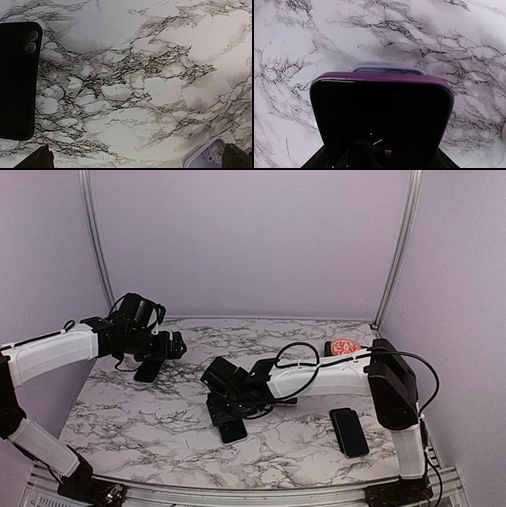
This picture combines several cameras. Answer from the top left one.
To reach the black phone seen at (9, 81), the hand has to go left.
